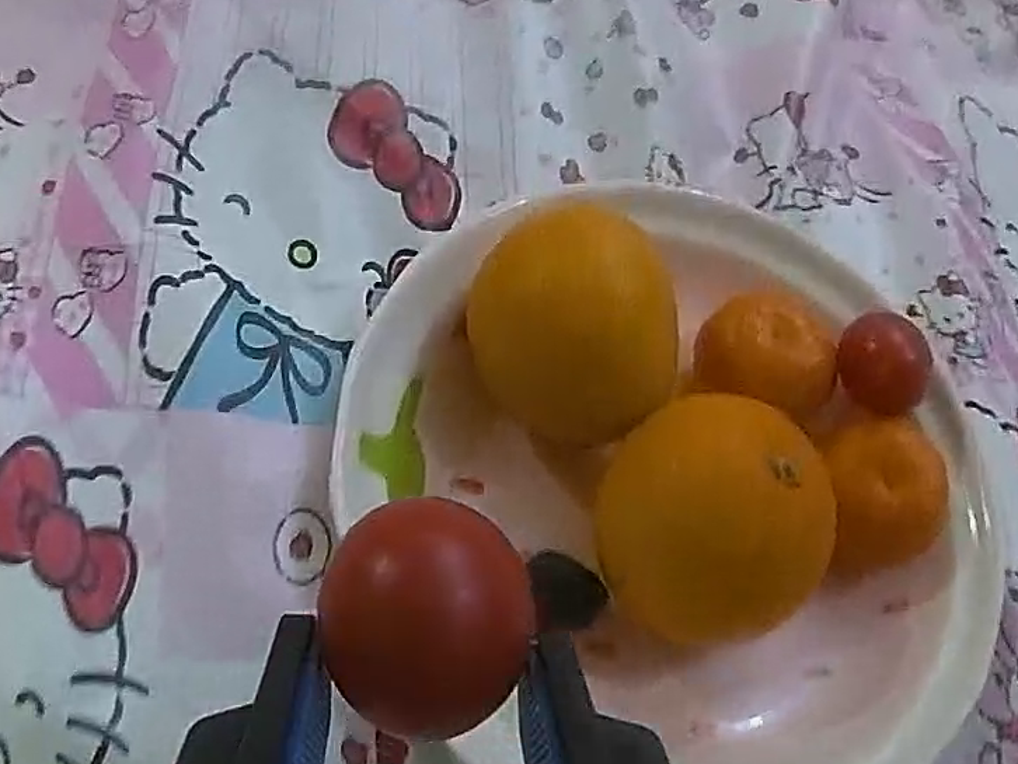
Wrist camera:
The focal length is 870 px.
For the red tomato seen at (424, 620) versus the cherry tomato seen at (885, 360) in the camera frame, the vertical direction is down.
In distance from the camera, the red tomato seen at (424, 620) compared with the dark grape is closer.
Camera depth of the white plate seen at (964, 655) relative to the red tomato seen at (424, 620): farther.
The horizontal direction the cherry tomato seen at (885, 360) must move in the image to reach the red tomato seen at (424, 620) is left.
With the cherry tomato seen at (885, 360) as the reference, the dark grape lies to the left in the picture.
